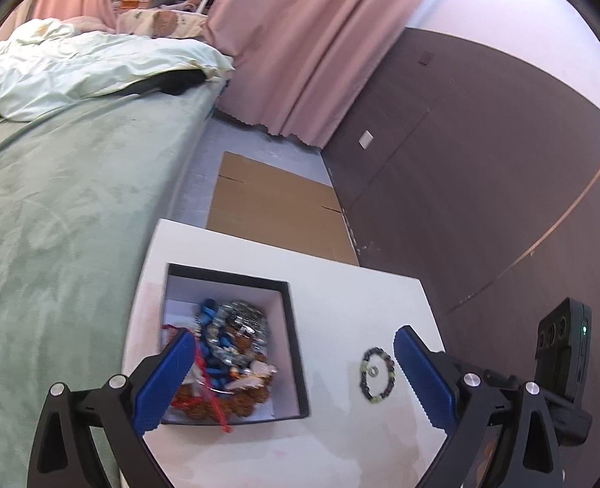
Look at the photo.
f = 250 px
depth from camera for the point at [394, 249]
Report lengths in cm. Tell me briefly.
98.6 cm from the camera.
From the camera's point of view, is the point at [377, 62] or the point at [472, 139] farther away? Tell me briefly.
The point at [377, 62] is further away.
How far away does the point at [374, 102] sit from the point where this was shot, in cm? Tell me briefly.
Close to 129.5 cm.
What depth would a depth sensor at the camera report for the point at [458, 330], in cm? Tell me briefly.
Estimated at 63.7 cm.
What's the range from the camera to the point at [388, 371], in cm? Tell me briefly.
The depth is 27.9 cm.
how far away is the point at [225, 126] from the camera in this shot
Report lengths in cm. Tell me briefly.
Looks like 145.5 cm.
